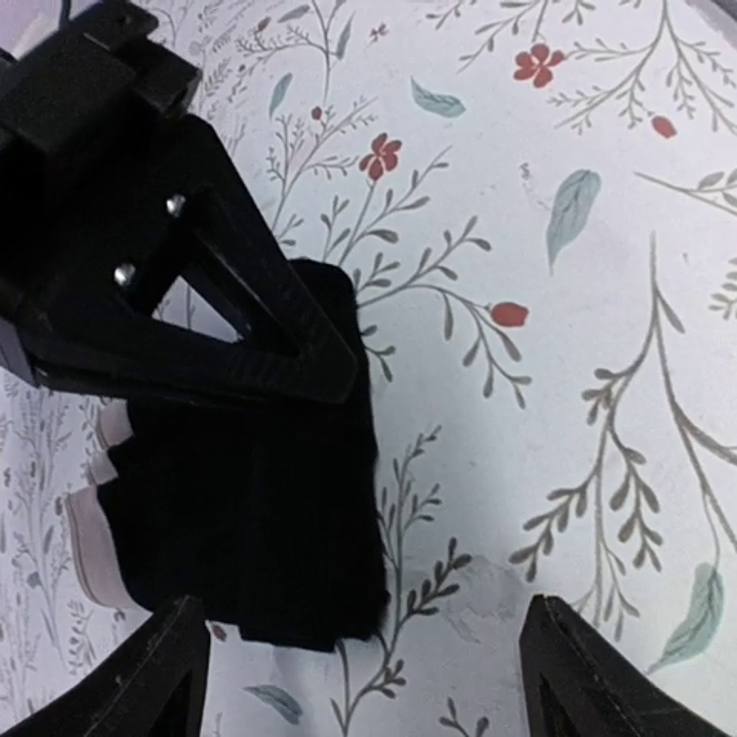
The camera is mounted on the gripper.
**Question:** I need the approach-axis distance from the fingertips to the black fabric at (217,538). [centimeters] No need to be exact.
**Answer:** 6cm

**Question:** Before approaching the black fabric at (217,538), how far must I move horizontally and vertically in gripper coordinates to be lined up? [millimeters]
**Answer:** left by 51mm, down by 41mm

